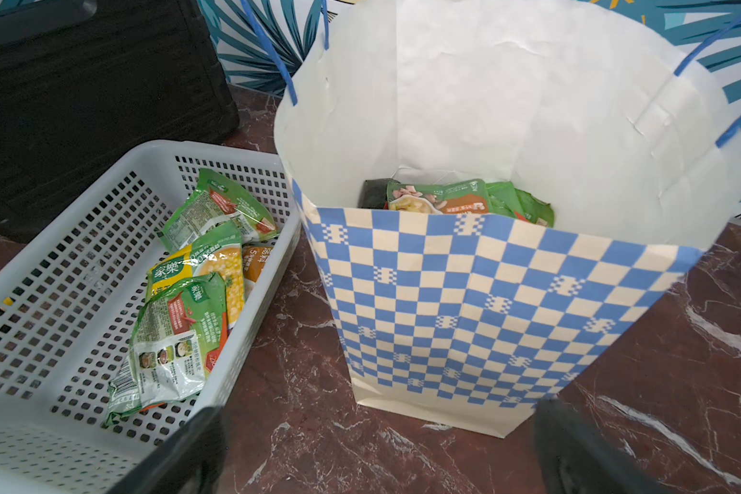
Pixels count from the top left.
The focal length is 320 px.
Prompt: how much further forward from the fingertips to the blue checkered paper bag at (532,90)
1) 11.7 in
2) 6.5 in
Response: 1

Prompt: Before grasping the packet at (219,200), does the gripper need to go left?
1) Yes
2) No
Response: 1

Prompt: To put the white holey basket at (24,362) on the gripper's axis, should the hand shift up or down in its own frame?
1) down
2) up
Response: 1

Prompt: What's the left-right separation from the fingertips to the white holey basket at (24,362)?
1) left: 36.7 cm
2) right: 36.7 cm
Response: 1

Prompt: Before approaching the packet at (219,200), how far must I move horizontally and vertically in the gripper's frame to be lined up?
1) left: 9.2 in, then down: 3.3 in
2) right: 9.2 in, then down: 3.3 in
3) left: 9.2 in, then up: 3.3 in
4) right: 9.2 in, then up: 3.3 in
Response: 1

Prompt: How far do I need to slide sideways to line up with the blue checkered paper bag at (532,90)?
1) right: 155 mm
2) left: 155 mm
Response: 1

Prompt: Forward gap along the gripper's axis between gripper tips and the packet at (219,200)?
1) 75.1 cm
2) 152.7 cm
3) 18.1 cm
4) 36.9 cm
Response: 4

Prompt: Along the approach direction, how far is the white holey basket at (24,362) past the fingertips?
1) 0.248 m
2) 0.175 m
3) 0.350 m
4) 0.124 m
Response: 2

